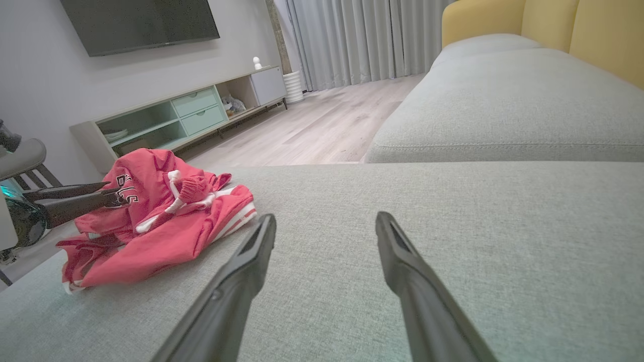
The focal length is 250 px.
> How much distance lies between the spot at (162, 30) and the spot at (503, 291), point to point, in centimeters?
270.7 centimeters.
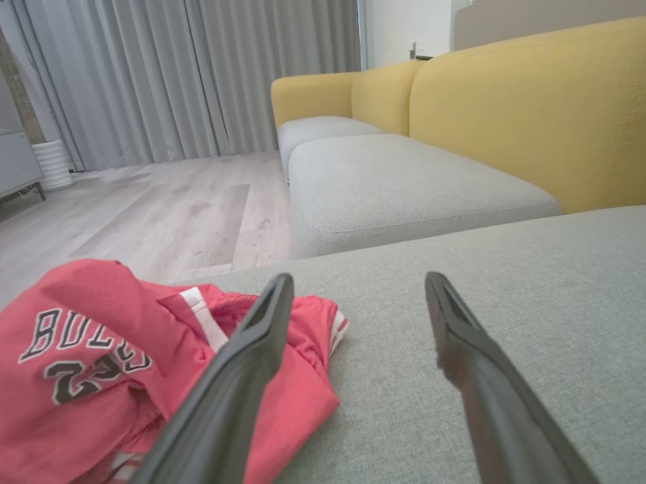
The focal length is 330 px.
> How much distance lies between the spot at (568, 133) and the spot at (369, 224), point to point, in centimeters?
50.3 centimeters.
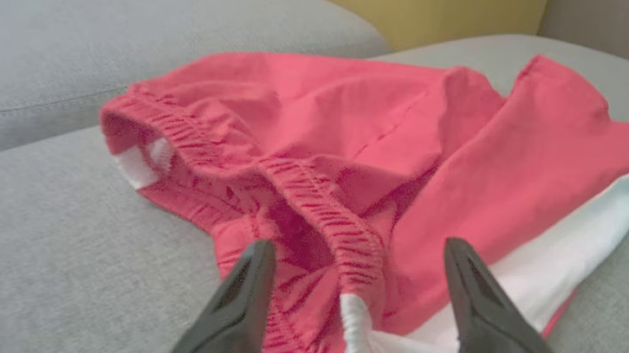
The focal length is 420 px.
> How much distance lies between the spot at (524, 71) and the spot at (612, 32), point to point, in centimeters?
55.7 centimeters.
